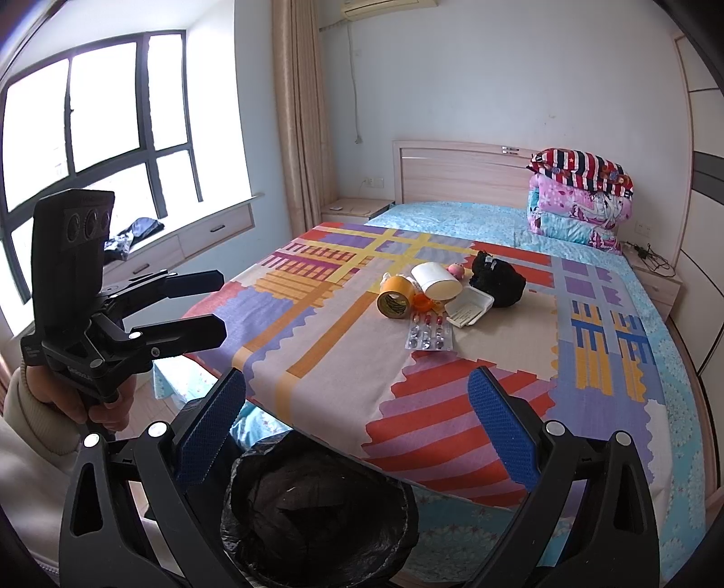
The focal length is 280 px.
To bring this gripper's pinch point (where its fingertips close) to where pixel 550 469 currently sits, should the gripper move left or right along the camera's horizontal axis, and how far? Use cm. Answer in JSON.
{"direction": "right", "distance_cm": 4.7}

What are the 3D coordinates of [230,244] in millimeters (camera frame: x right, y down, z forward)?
(-856, -344, 1665)

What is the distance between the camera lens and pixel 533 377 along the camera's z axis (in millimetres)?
275

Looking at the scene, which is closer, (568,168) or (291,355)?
(291,355)

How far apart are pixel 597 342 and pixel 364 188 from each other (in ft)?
7.499

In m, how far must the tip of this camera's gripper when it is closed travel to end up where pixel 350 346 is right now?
0.234

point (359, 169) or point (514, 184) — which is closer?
point (514, 184)

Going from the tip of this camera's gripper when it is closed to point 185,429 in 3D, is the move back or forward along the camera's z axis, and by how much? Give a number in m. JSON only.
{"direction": "back", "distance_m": 0.061}

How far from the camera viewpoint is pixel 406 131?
1.867 m

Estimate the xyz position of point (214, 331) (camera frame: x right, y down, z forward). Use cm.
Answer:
(-7.7, 1.9, 13.2)

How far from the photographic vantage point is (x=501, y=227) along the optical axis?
143.4 cm

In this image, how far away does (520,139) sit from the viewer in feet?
4.791

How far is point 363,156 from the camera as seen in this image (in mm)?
2160

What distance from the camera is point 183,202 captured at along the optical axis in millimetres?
1889

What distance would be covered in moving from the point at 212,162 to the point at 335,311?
209.9 centimetres

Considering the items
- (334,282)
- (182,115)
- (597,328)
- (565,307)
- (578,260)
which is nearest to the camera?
(597,328)

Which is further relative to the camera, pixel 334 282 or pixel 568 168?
pixel 568 168

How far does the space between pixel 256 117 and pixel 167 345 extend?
1.974m

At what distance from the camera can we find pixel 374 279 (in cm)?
49.6

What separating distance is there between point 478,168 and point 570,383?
189.9cm

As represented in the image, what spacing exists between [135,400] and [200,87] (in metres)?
2.315

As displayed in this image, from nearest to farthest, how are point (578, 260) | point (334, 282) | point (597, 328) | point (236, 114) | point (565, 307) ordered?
point (597, 328), point (565, 307), point (334, 282), point (578, 260), point (236, 114)

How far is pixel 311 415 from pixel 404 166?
211.4 cm

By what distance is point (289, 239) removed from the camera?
2091mm

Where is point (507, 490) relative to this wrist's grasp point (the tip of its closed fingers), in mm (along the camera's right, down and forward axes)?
(139, 148, 60)

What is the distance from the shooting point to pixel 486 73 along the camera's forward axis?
51.79 inches

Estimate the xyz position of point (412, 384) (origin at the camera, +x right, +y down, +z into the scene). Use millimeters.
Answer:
(58, 98, 298)
